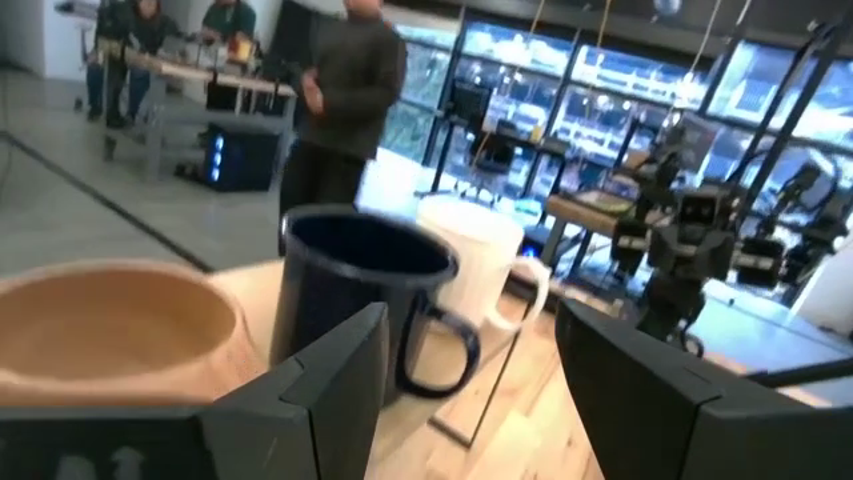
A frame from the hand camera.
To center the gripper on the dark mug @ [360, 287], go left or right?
Left
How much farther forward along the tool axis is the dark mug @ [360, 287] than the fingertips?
0.087 meters
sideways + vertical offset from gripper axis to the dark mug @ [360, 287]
Left: 0.043 meters, then down: 0.033 meters
